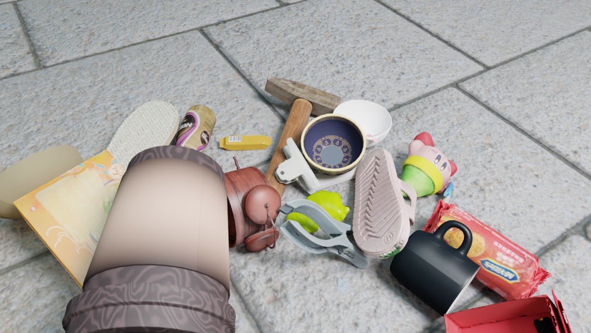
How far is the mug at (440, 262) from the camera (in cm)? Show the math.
Edges: (465, 225), (413, 294)
True span ≈ 12.0 cm
Apparent span = √((465 - 413)² + (294 - 225)²) = 86 px
Focal length ≈ 420 px
Depth = focal length × true span / apparent span = 420 × 12.0 / 86 = 58.6 cm
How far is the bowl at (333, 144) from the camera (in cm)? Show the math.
Edges: (300, 144), (366, 144)
True span ≈ 11.7 cm
Apparent span = 366 - 300 = 66 px
Depth = focal length × true span / apparent span = 420 × 11.7 / 66 = 74.5 cm
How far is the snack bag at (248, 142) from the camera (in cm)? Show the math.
Edges: (219, 143), (271, 142)
True span ≈ 10.1 cm
Apparent span = √((271 - 219)² + (143 - 142)²) = 52 px
Depth = focal length × true span / apparent span = 420 × 10.1 / 52 = 81.6 cm
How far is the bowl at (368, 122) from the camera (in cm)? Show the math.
Edges: (344, 101), (382, 140)
True span ≈ 10.6 cm
Apparent span = √((382 - 344)² + (140 - 101)²) = 54 px
Depth = focal length × true span / apparent span = 420 × 10.6 / 54 = 82.4 cm
